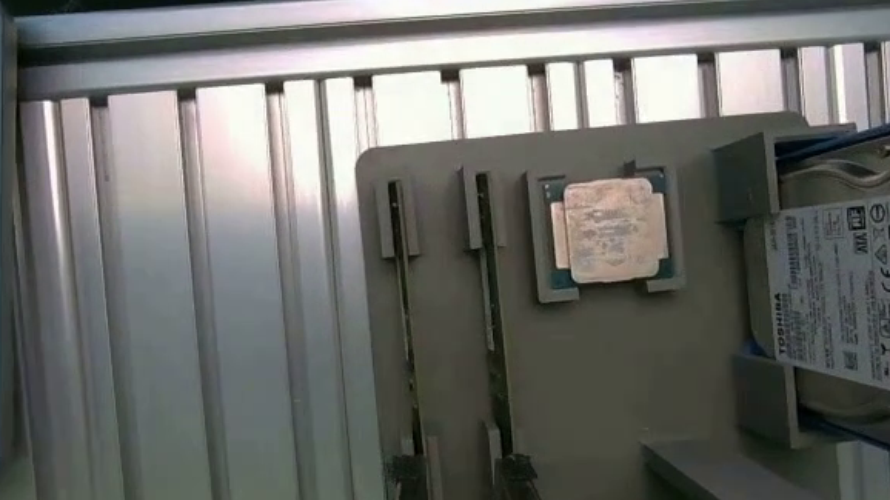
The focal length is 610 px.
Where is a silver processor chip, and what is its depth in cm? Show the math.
Position in the image: (616, 217)
Edges: (611, 179), (619, 280)
Span in pixels = sqrt((619 - 611)^2 + (280 - 179)^2) = 101 px
Physical span ≈ 4.3 cm
Depth = focal length * physical span / span in pixels = 610 * 4.3 / 101 = 26.0 cm
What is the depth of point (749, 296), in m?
0.264
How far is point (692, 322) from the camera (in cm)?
27.2
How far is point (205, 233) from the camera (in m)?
0.278
